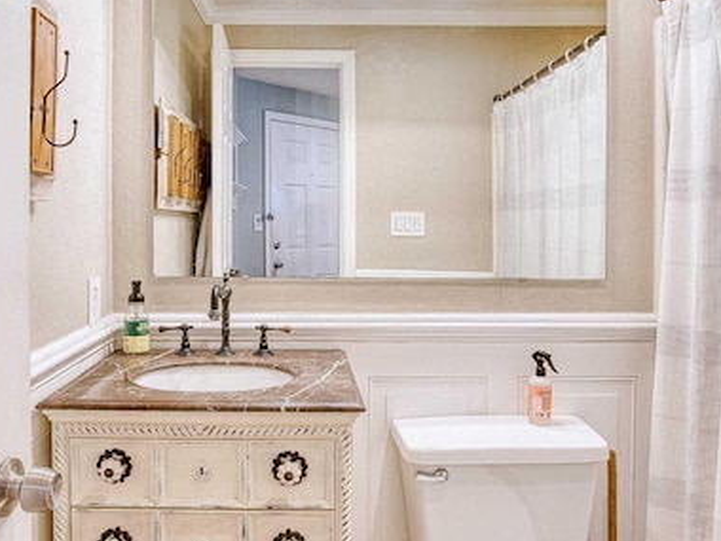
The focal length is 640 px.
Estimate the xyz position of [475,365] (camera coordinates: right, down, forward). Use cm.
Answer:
(32, 27, 189)

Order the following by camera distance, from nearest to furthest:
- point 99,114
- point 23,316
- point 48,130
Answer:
point 23,316, point 48,130, point 99,114

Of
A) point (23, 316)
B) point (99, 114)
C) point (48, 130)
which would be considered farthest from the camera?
point (99, 114)

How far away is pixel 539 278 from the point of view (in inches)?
75.8

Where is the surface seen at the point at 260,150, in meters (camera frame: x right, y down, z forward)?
(-0.29, -0.35, 1.83)

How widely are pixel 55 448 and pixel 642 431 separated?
1576 mm

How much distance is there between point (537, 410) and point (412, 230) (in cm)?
59

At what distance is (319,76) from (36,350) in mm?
1055

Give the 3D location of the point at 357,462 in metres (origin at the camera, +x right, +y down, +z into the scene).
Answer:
(-0.01, 0.54, 1.86)

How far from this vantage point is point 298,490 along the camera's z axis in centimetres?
138

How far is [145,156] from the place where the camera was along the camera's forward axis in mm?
1816

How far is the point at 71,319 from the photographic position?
4.99 feet

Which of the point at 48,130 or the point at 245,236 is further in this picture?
the point at 245,236

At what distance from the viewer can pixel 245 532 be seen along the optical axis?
1372 mm

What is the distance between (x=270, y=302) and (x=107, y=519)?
73 centimetres

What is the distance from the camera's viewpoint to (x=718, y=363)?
1.66 metres

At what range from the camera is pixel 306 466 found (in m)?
1.38

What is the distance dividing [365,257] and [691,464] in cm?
97

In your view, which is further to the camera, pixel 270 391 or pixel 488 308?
pixel 488 308

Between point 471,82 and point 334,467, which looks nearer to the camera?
point 334,467

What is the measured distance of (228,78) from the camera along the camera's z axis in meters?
1.81

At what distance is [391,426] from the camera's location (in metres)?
1.83

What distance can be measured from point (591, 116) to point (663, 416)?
33.5 inches
